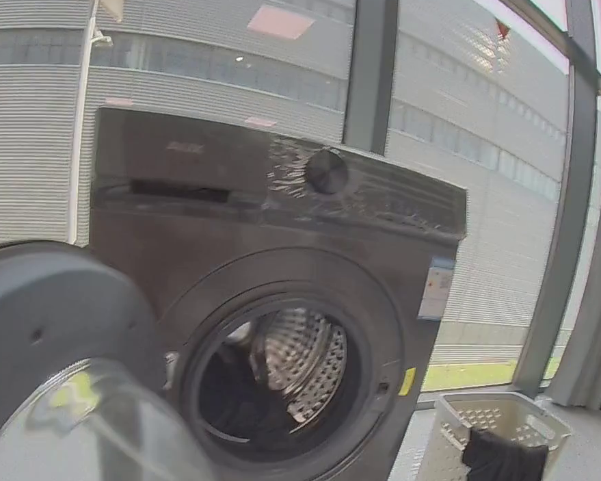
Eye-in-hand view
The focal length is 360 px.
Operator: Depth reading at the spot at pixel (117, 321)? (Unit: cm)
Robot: 25.7 centimeters
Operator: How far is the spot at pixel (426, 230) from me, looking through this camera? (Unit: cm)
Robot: 57.7 centimeters
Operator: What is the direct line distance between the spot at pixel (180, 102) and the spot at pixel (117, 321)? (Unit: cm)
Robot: 90.3 centimeters
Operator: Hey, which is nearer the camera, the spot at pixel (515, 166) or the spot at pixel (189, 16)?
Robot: the spot at pixel (189, 16)
